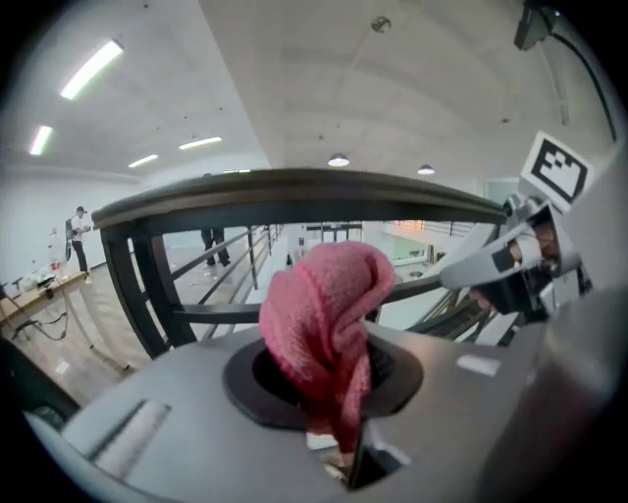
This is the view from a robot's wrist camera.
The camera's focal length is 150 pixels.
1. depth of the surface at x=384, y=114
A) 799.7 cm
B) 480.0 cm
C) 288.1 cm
C
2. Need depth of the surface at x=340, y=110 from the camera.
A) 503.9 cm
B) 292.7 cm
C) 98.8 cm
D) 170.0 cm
B
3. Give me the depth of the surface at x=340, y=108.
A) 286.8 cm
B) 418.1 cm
A
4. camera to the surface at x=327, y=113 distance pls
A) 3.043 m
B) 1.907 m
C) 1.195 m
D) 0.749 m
A
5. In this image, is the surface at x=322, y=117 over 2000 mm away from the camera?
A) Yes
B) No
A
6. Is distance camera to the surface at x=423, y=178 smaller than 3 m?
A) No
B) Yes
A
